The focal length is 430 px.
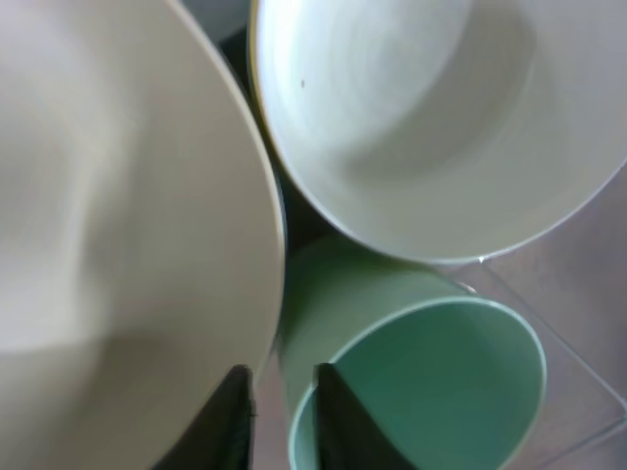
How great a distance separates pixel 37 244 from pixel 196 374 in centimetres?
7.3

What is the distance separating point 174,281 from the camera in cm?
15.1

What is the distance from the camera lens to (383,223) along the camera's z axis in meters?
0.133

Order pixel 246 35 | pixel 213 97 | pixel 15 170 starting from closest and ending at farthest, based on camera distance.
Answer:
pixel 213 97
pixel 15 170
pixel 246 35

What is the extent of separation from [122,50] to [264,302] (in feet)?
0.268

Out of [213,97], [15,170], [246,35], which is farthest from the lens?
[246,35]

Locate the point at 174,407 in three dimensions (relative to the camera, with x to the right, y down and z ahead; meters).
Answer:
(-0.049, 0.061, 0.146)

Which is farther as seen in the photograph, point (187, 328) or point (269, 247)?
point (187, 328)

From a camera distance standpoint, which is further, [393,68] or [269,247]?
[393,68]

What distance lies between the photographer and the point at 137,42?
10.7cm

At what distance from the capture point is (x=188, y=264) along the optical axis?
146 millimetres

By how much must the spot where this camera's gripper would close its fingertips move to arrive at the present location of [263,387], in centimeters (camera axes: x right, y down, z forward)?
(-1.9, 4.5, 12.3)

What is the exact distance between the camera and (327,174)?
141 mm

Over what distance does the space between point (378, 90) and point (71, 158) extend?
0.107 metres

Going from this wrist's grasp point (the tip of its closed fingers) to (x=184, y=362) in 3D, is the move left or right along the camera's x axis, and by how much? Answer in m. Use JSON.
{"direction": "left", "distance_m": 0.039}

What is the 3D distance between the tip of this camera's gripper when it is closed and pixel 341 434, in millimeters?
32

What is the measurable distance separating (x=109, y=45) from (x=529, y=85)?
0.136 m

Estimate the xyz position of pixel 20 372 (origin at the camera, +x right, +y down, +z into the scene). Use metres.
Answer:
(-0.112, 0.053, 0.154)

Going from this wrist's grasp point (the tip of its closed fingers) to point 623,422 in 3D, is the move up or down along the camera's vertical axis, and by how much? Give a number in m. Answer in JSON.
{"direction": "down", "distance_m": 0.093}

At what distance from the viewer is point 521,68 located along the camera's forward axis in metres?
0.152

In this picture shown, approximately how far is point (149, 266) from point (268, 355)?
0.057 m

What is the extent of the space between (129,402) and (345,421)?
0.119 m

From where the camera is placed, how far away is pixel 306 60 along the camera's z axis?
13.8 centimetres

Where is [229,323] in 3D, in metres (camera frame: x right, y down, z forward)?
(-0.028, 0.029, 0.139)

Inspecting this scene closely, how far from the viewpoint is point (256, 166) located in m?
0.114

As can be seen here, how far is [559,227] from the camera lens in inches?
8.77

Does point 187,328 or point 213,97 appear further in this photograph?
point 187,328
